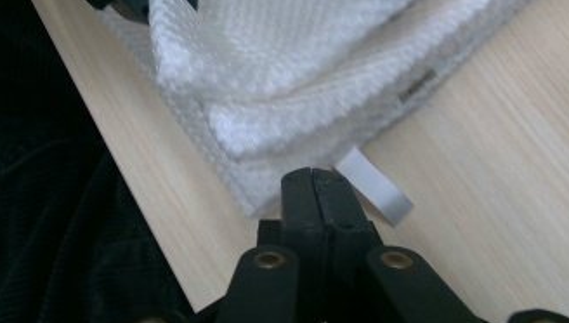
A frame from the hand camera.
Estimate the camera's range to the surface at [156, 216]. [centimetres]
15.0 cm.
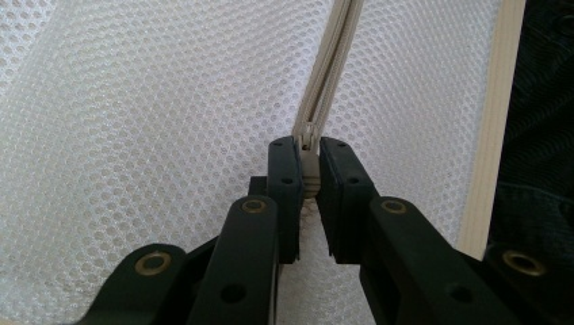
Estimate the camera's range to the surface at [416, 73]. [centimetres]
14.9 cm.
